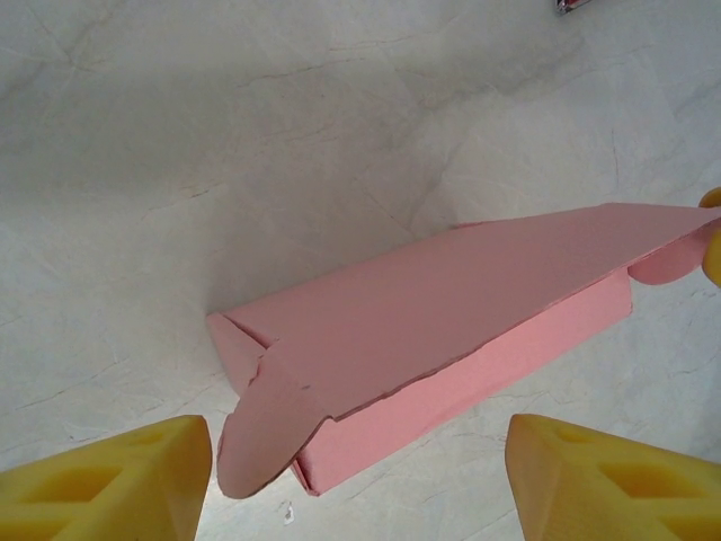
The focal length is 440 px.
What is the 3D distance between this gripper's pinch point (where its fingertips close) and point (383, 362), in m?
0.019

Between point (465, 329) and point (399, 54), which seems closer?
point (465, 329)

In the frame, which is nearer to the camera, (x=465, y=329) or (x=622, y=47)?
(x=465, y=329)

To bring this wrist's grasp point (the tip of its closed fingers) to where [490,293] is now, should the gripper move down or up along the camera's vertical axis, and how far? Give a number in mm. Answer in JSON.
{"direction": "up", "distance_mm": 29}

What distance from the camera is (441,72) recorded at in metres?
0.260

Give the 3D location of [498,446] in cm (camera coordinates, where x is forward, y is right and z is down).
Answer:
(28.9, 9.5, 11.5)

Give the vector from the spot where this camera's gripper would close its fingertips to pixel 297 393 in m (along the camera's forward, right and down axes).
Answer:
(0.007, -0.013, -0.008)

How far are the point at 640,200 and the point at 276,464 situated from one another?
36.1cm

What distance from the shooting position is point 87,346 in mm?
186

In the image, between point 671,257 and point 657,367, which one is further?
point 657,367

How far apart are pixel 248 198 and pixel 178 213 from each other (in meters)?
0.033

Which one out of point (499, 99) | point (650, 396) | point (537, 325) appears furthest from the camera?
point (650, 396)

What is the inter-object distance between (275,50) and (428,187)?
0.110 metres

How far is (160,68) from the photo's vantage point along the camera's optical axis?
0.639ft

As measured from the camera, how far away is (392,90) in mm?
246

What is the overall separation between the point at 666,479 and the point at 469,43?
26.5 centimetres

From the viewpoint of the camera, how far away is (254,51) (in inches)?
8.35

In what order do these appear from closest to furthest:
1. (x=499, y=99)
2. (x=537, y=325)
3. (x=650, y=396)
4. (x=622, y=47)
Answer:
(x=537, y=325) < (x=499, y=99) < (x=622, y=47) < (x=650, y=396)

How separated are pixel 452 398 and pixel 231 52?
182 mm

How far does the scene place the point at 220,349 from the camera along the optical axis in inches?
7.98

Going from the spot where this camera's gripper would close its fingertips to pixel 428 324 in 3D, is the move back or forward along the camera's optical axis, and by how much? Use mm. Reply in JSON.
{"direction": "forward", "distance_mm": 26}

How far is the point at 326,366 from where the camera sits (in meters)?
0.108

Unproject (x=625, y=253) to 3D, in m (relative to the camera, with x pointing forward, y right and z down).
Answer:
(0.131, 0.081, -0.006)

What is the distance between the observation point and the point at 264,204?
217 millimetres

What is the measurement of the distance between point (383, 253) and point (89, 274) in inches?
5.61

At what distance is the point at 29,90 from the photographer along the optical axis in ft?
0.573

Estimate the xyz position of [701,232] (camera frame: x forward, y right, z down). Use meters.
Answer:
(0.149, 0.119, -0.013)
